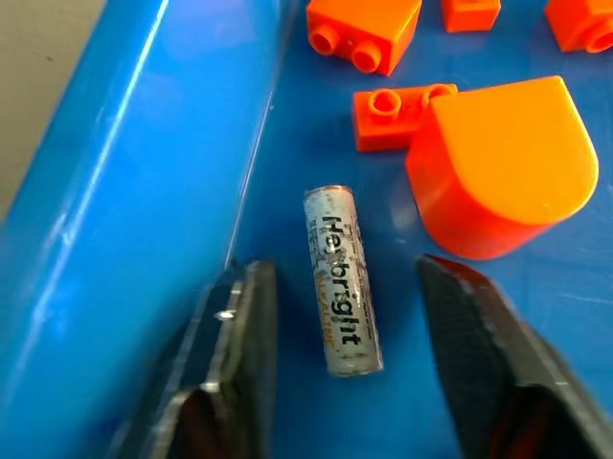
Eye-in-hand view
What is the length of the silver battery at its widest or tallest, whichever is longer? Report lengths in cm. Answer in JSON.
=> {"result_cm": 4.6}
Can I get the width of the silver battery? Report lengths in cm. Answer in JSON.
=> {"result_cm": 1.3}
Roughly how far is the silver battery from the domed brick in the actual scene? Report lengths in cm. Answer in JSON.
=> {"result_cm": 4.4}
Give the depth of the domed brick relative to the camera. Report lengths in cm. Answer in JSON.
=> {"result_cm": 7.8}
